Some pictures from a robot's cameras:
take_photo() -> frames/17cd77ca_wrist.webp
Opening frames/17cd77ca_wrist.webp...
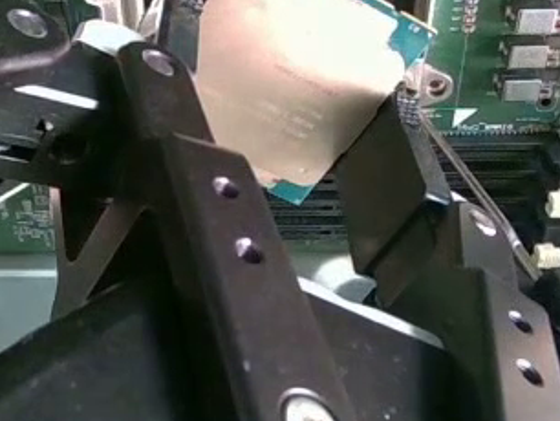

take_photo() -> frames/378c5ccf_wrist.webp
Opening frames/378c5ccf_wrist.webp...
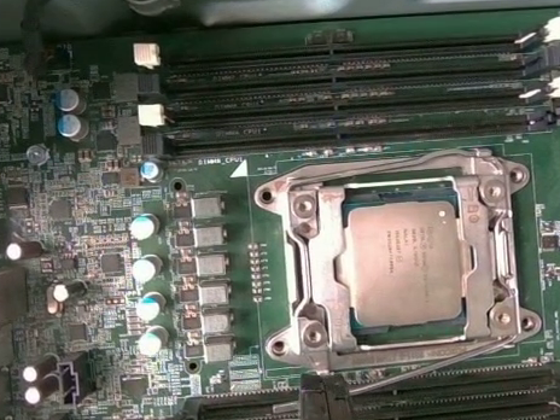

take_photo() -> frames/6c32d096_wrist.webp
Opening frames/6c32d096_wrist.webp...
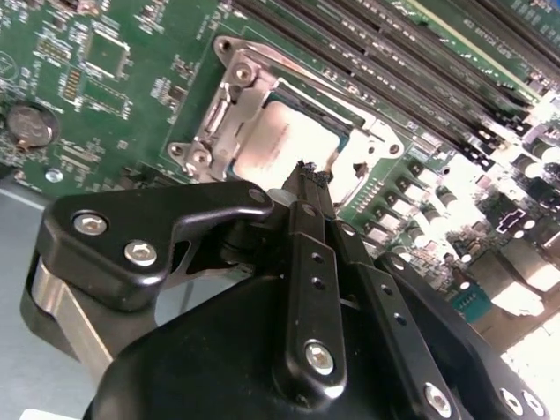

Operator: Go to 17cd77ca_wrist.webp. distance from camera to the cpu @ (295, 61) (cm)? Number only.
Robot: 14.4
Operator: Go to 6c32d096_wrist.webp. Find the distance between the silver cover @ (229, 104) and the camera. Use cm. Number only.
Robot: 15.9
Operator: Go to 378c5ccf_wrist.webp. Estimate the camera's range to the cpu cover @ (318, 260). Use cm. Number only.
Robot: 17.0
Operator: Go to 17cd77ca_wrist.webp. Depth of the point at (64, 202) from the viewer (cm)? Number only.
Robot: 10.9
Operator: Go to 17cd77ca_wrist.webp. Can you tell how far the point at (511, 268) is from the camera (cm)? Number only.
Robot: 11.7
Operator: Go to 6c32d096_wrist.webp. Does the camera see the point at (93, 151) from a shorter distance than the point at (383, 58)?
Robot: Nope
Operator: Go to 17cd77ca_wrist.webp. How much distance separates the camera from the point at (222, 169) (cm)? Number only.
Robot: 8.9
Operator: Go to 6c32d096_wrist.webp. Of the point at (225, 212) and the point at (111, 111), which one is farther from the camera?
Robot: point at (111, 111)
